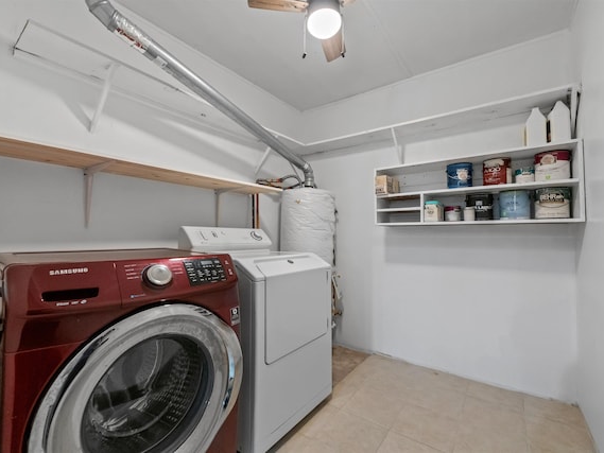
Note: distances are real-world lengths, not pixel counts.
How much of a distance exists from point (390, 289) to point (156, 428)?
191 cm

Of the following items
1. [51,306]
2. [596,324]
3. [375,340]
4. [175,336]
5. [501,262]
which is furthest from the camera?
[375,340]

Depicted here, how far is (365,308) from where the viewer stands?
2.58 meters

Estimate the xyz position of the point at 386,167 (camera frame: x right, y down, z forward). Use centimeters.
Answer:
(72, -50, 230)

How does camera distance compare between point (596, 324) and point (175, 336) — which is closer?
point (175, 336)

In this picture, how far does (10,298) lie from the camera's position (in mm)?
796

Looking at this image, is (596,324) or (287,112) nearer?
(596,324)

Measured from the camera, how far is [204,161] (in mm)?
2156

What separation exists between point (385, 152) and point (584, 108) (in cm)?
130

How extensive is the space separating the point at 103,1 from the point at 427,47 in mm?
1960

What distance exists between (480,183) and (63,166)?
2.62 meters

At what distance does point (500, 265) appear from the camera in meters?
1.96

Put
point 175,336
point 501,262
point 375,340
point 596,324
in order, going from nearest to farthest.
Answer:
point 175,336 < point 596,324 < point 501,262 < point 375,340

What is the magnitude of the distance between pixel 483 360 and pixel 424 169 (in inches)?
59.9

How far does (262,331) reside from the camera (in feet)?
4.60

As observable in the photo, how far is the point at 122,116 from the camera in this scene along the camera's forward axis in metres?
1.74

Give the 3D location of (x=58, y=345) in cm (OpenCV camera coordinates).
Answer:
(-70, 35, 84)

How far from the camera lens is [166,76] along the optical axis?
6.45ft

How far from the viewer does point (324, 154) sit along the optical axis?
286 cm

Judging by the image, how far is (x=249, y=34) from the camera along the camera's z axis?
192 cm

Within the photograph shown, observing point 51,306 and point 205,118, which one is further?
point 205,118

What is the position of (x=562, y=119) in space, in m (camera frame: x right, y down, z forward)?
(1.54, -0.64, 1.58)

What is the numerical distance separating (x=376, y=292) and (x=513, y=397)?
3.82ft
